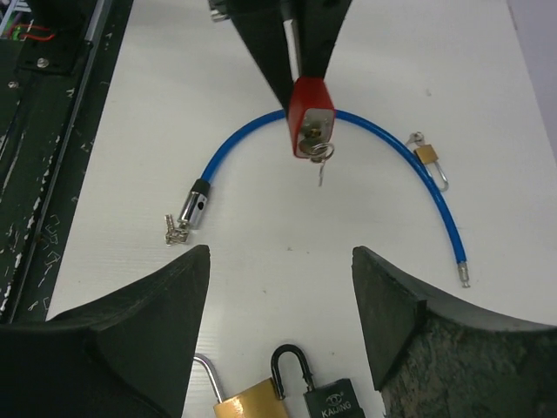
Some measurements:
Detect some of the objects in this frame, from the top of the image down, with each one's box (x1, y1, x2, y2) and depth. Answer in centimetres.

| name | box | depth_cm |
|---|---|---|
| blue cable lock | [166, 110, 470, 287] | 41.5 |
| small brass padlock | [406, 131, 449, 192] | 50.2 |
| silver key | [165, 214, 175, 246] | 41.3 |
| black padlock | [271, 344, 365, 418] | 35.3 |

